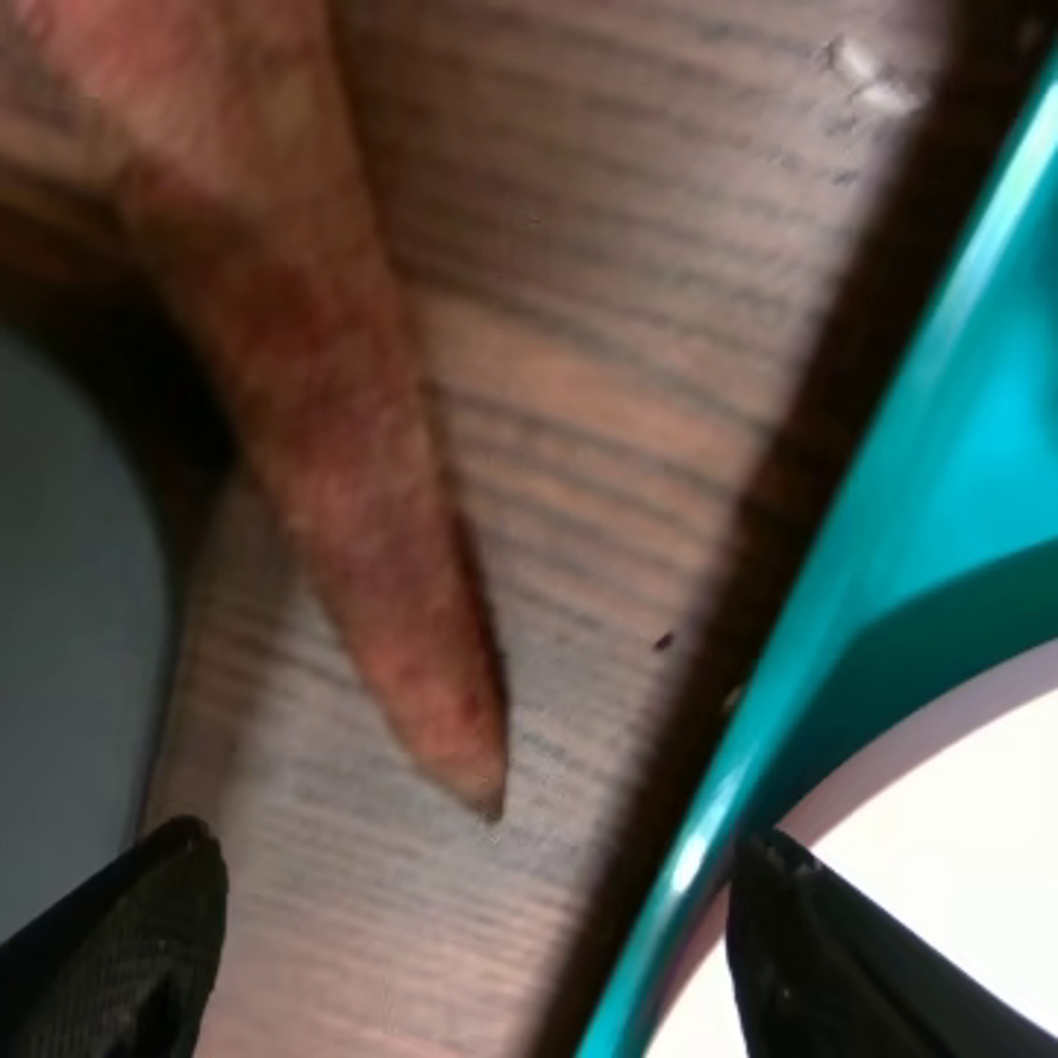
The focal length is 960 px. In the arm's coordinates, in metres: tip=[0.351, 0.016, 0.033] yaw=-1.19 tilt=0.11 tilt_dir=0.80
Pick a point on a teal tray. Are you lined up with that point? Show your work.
Teal tray: at (988, 545)
Spot straight below the gripper: (484, 714)
Gap right in the image ≈ 0.062 m
Gap up in the image ≈ 0.023 m
Image right, in the arm's axes = (cos(yaw), sin(yaw)) = (cos(-1.19), sin(-1.19)) = (0.372, -0.928)
Image up, in the arm's axes = (-sin(yaw), cos(yaw)) = (0.928, 0.372)
Move = gap right × image right + gap up × image up = 0.062 × (0.372, -0.928) + 0.023 × (0.928, 0.372) = (0.044, -0.049) m
Target = tip + move = (0.351, 0.016) + (0.044, -0.049) = (0.395, -0.033) m
Distance to move = √(0.044² + (-0.049)²) = 0.066 m
Lined up (within 0.02 m)? 0.066 ≥ 0.02, so no
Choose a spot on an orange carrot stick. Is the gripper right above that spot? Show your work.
Orange carrot stick: at (204, 74)
Spot straight below the gripper: (484, 714)
Gap right in the image ≈ -0.025 m
Gap up in the image ≈ 0.074 m
Image right, in the arm's axes = (cos(yaw), sin(yaw)) = (cos(-1.19), sin(-1.19)) = (0.372, -0.928)
Image up, in the arm's axes = (-sin(yaw), cos(yaw)) = (0.928, 0.372)
Move = gap right × image right + gap up × image up = -0.025 × (0.372, -0.928) + 0.074 × (0.928, 0.372) = (0.059, 0.051) m
Target = tip + move = (0.351, 0.016) + (0.059, 0.051) = (0.410, 0.067) m
Distance to move = √(0.059² + 0.051²) = 0.078 m
Lined up (within 0.02 m)? 0.078 ≥ 0.02, so no
